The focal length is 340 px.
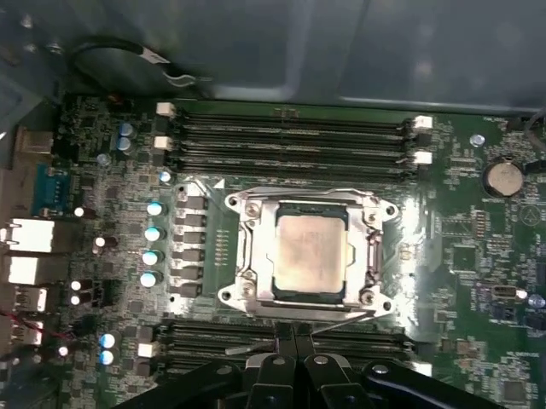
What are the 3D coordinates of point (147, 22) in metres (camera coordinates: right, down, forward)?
(-0.053, -0.080, 0.144)

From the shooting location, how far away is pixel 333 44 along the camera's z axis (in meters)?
0.149

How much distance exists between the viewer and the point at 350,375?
102mm

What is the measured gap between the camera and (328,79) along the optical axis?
0.181 meters

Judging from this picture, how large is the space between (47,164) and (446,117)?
0.244 metres

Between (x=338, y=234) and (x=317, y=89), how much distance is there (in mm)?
84

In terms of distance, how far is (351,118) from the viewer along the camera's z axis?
0.674 ft

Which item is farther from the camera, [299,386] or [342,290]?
[342,290]

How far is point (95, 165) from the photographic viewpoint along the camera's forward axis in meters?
0.207

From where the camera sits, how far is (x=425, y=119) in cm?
18.8

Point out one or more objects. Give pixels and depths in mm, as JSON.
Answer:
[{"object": "cpu cover", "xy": [252, 246], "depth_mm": 197}]

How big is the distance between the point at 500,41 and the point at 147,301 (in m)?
0.217

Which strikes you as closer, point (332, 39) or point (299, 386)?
point (299, 386)

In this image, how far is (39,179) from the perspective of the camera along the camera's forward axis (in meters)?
0.195

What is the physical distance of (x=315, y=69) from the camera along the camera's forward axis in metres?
0.172

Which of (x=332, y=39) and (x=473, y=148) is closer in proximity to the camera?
(x=332, y=39)

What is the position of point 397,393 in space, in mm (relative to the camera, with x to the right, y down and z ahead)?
(37, 54, 99)

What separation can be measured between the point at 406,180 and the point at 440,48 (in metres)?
0.076
